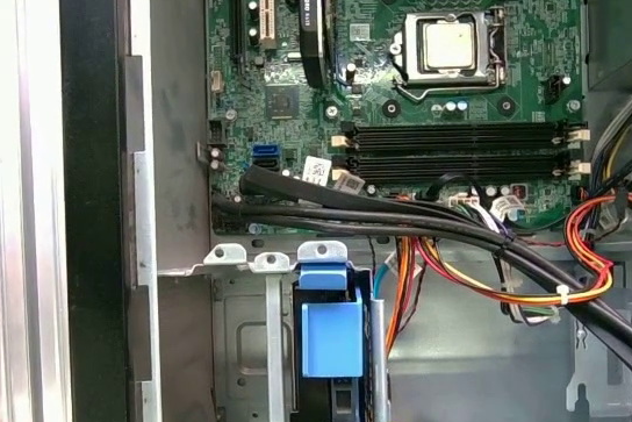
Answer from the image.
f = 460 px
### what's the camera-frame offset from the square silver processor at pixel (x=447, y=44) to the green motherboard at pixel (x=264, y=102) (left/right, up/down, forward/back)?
left: 4.7 inches, down: 1.4 inches, forward: 0.3 inches

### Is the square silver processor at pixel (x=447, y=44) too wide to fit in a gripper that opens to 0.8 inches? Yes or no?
yes

